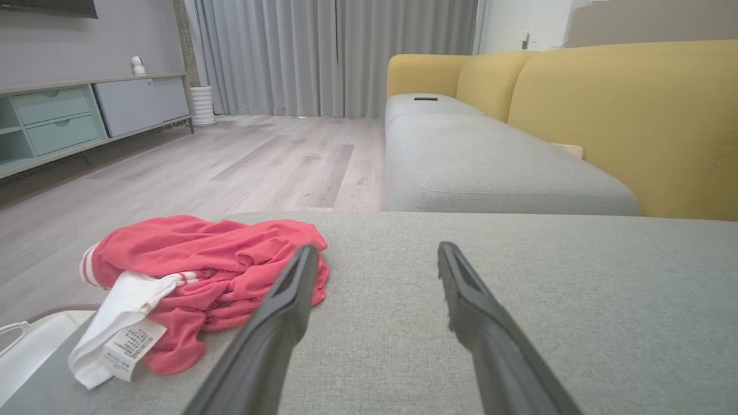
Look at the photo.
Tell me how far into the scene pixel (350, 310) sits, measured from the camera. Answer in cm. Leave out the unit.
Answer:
27.8
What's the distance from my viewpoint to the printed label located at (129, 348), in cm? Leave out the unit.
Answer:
21.3
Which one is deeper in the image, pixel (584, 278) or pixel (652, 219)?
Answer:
pixel (652, 219)
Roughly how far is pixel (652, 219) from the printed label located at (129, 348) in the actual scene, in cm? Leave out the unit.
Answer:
70.2
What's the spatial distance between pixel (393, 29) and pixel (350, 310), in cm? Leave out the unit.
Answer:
380.1
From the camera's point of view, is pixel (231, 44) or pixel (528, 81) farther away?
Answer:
pixel (231, 44)
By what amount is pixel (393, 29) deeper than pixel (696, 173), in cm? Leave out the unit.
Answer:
284.6
